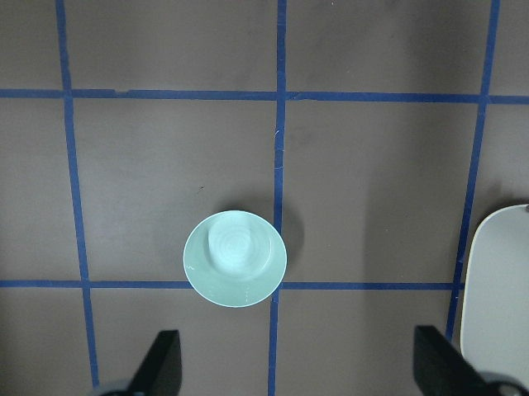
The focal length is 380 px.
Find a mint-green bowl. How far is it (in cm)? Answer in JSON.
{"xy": [234, 257], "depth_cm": 48.4}
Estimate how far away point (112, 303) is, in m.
0.497
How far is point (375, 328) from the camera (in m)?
0.514
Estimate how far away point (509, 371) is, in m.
0.530
